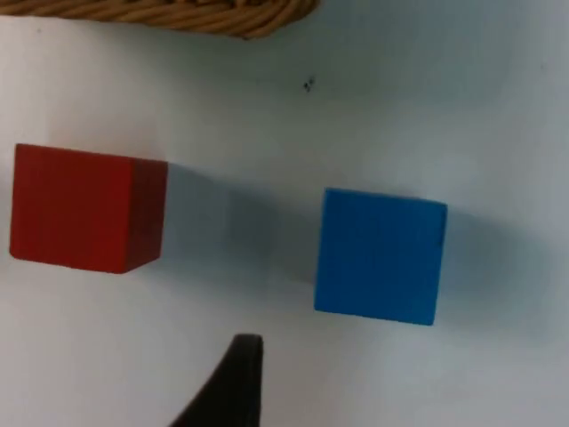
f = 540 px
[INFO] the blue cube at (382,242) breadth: 4.8 centimeters
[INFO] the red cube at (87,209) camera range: 22.5 centimeters
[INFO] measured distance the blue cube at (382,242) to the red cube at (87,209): 12.2 centimeters
